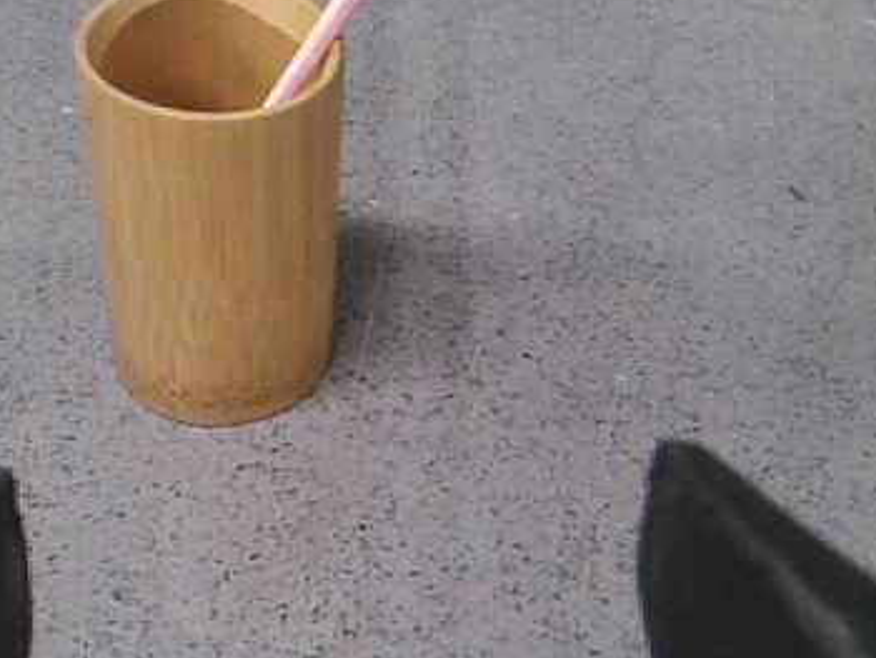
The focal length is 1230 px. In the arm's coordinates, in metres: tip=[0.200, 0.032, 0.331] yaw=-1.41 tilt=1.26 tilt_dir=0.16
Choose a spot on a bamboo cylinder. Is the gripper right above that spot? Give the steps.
Bamboo cylinder: pixel (213, 188)
Where the gripper would land: below the picture
Offset right in the picture ~ -0.036 m
Offset up in the picture ~ 0.202 m
Picture right, in the arm's axes = (cos(yaw), sin(yaw)) = (cos(-1.41), sin(-1.41)) = (0.160, -0.987)
Picture up, in the arm's axes = (-sin(yaw), cos(yaw)) = (0.987, 0.160)
Move = offset right * picture right + offset up * picture up = -0.036 * (0.160, -0.987) + 0.202 * (0.987, 0.160) = (0.194, 0.068) m
New position = tip + move = (0.200, 0.032) + (0.194, 0.068) = (0.394, 0.100) m
Distance to move = sqrt(0.194**2 + 0.068**2) = 0.206 m
Lined up (within 0.02 m)? 0.206 >= 0.02, so no
